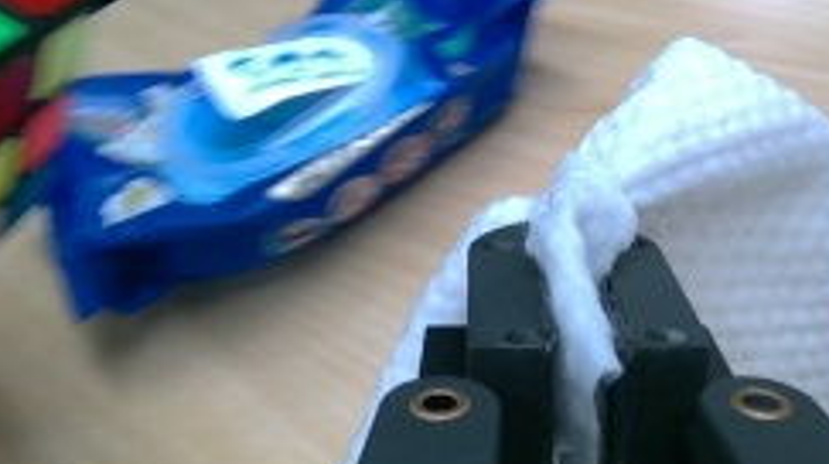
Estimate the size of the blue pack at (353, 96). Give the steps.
Actual size ≈ 18.6 cm
Edges: (49, 221), (526, 26)
Size in the image = √((526 − 49)² + (221 − 26)²) = 515 px
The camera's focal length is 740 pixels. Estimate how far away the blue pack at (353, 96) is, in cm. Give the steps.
Depth = focal length × actual size / size in the image = 740 × 18.6 / 515 = 26.7 cm
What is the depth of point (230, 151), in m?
0.269
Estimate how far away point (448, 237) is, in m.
0.263
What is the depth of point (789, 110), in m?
0.109
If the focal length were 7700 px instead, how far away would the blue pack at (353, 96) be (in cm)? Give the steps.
Depth = focal length × actual size / size in the image = 7700 × 18.6 / 515 = 278.1 cm
